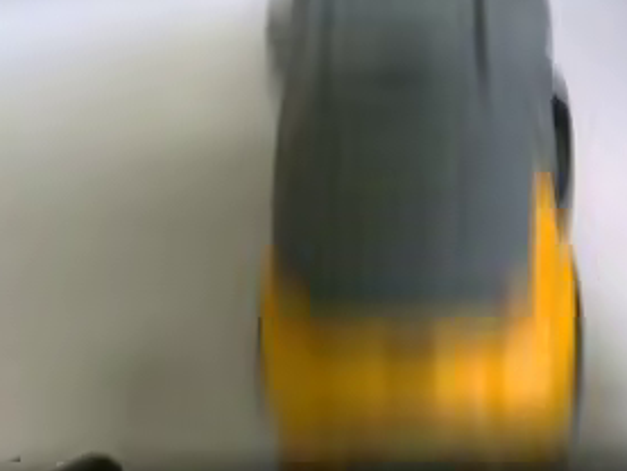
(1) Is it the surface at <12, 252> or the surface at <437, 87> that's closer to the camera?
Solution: The surface at <437, 87> is nearer the lens.
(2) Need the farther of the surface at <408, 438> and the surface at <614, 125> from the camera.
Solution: The surface at <614, 125> is further.
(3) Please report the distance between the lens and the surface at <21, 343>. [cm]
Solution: I'd say 18.4 centimeters.
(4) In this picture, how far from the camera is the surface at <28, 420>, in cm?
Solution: I'd say 17.6 centimeters.
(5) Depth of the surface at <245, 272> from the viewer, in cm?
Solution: Its depth is about 18.0 centimeters.
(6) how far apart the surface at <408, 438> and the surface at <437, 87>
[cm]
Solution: About 5.6 centimeters.
